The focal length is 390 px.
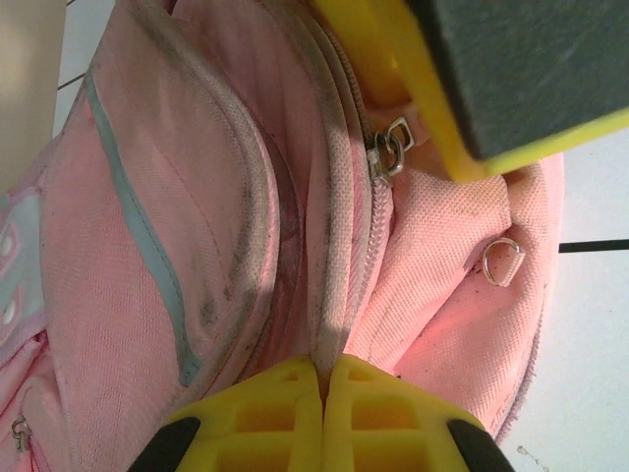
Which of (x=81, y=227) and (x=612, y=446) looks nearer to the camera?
(x=612, y=446)

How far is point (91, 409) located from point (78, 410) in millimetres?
10

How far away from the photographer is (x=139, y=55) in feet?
0.45

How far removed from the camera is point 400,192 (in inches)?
3.68

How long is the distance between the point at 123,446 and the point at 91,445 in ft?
0.07

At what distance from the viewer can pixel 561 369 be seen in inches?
5.91

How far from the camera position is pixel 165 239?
0.420 feet

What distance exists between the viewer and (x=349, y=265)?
0.09m

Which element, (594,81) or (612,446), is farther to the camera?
(612,446)

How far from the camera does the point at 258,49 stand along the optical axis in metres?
0.11

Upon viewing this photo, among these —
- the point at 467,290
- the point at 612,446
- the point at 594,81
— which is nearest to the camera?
the point at 594,81

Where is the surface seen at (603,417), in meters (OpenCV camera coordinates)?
(0.107, 0.066, 0.142)

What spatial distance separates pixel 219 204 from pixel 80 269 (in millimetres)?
95

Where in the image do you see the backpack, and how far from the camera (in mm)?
(197, 147), 116 mm

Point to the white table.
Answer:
(590, 345)

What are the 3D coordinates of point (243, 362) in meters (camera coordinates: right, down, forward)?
(-0.019, 0.033, 0.104)

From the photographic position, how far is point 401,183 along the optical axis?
9.3cm

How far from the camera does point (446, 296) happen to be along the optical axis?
0.349 feet

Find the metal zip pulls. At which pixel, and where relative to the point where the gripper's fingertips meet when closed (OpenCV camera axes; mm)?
(389,147), offset (17, -55, -3)

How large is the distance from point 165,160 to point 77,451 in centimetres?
12.0
